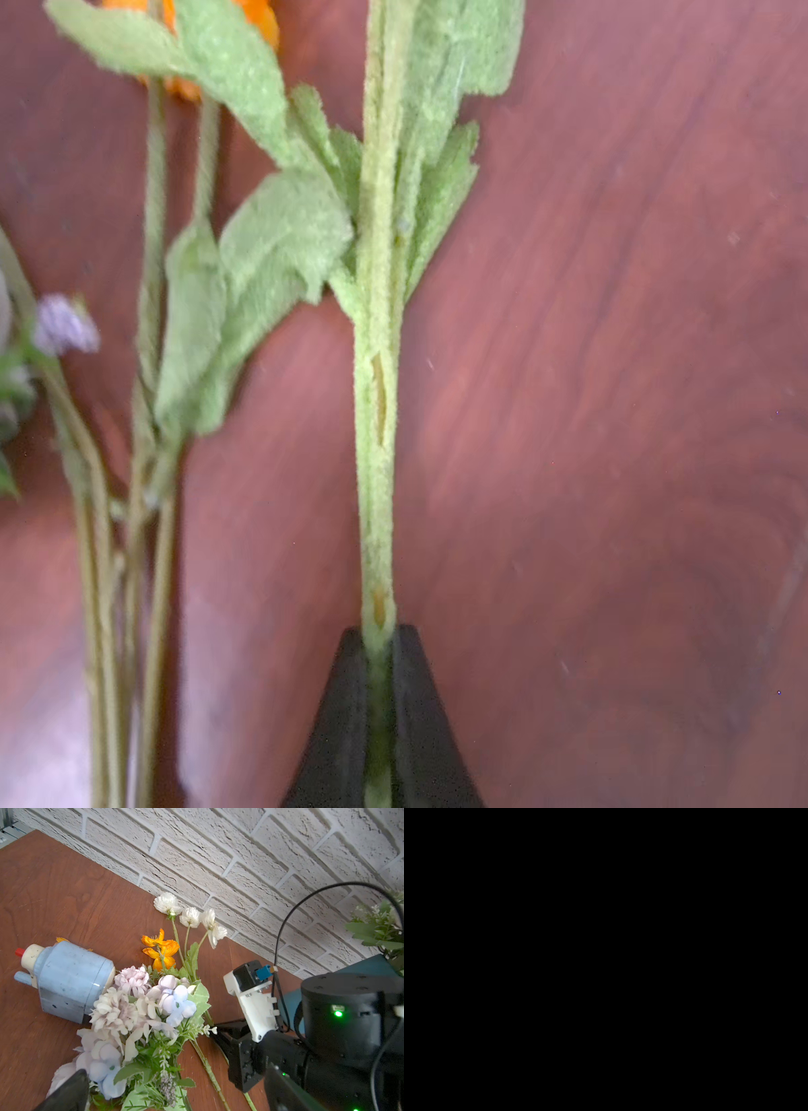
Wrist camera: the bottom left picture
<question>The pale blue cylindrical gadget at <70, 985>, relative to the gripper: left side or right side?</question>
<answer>Left</answer>
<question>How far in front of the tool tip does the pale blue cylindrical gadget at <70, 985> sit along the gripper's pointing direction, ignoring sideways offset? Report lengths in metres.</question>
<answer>~0.092 m</answer>
